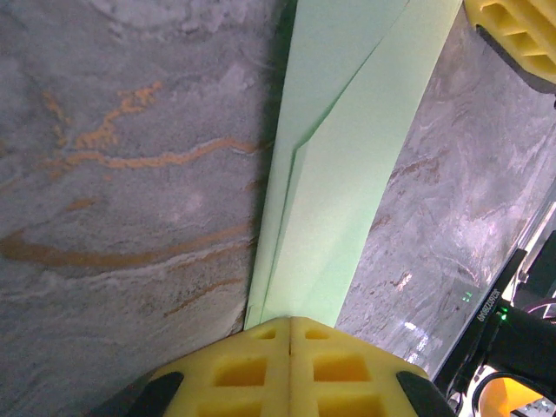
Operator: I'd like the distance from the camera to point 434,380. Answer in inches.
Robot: 10.9in
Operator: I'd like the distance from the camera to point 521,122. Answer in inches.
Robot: 8.4in
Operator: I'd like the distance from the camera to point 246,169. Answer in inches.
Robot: 2.7in
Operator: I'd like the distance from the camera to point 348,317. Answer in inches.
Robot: 4.8in
